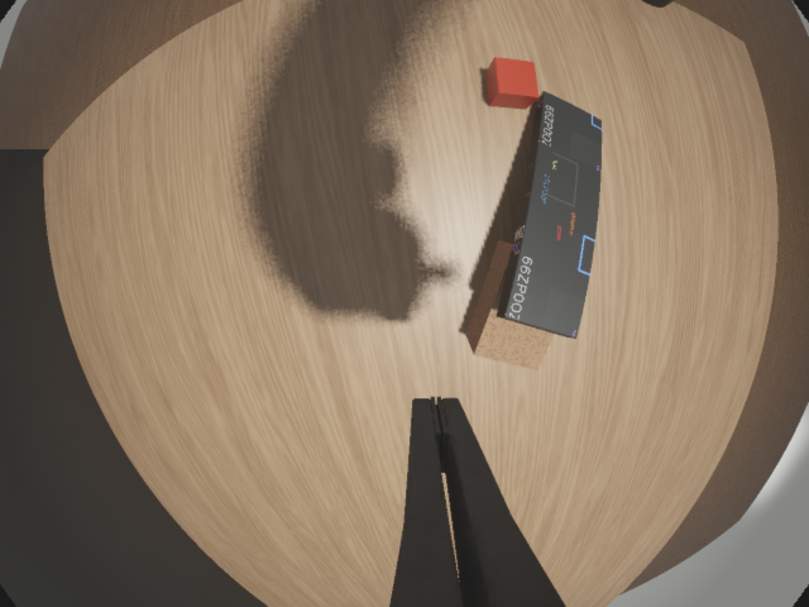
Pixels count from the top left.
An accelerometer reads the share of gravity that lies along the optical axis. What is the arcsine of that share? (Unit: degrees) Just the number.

74

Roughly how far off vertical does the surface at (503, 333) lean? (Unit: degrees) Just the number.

90

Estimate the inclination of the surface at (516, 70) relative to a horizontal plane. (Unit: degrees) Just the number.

0

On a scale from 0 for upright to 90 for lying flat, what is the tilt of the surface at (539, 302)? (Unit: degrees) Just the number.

73

